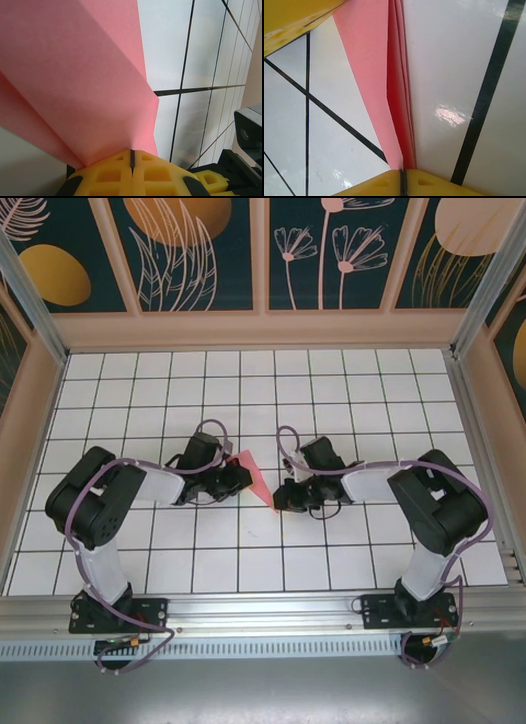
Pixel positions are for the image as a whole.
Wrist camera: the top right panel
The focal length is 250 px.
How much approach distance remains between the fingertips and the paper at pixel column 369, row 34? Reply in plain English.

The approach depth from the fingertips to the paper at pixel column 369, row 34 is about 2.6 cm.

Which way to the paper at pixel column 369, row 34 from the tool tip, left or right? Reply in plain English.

Relative to the gripper, the paper at pixel column 369, row 34 is on the left.

